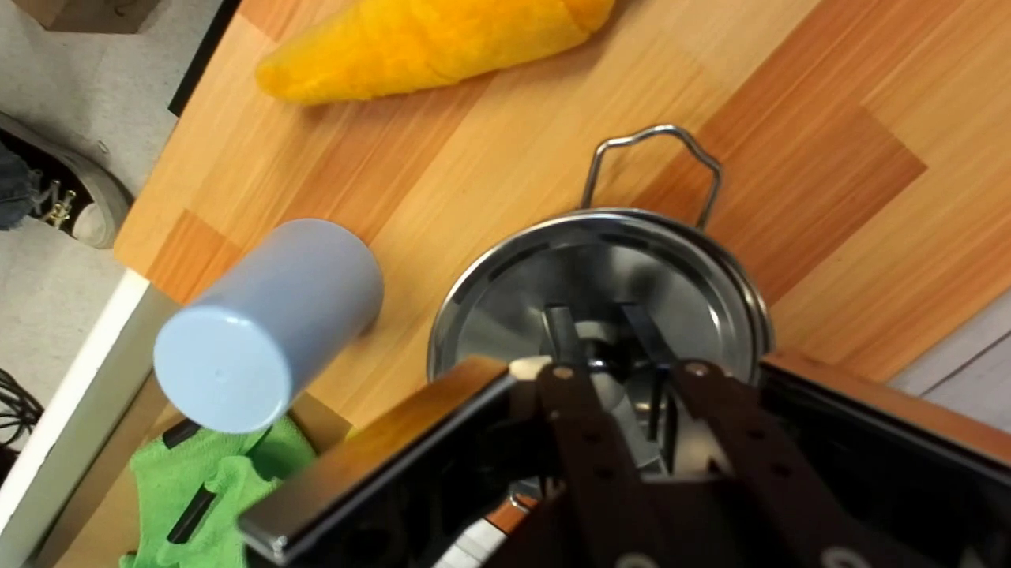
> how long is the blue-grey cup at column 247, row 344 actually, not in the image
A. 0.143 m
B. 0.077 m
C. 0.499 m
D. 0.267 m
B.
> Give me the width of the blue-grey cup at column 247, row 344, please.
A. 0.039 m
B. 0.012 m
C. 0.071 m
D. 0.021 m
A.
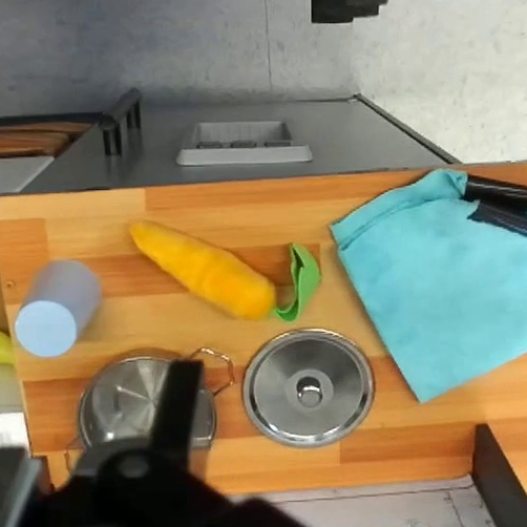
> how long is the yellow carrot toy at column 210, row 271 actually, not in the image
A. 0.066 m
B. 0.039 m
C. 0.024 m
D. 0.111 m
D.
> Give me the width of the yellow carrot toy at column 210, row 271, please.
0.034 m
